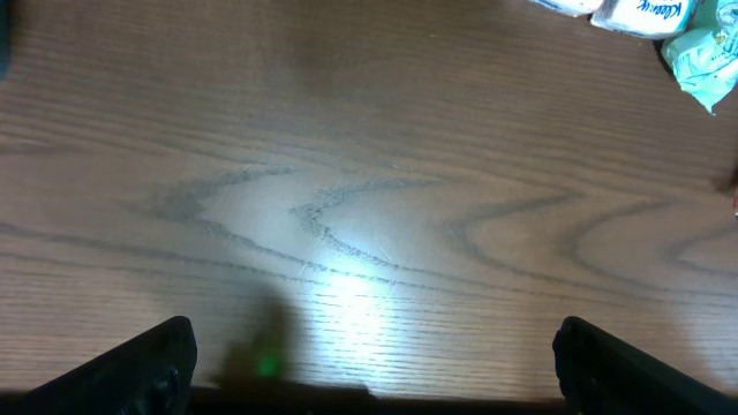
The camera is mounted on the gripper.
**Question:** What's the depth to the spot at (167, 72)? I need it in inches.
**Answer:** About 9.2 inches from the camera.

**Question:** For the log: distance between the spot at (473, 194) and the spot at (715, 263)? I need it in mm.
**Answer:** roughly 236 millimeters

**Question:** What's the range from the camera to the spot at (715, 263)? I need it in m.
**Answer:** The depth is 0.324 meters.

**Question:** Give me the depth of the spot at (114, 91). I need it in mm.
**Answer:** It's roughly 234 millimeters from the lens.

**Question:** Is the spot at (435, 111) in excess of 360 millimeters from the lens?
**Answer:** no

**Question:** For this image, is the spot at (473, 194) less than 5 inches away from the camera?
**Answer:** no

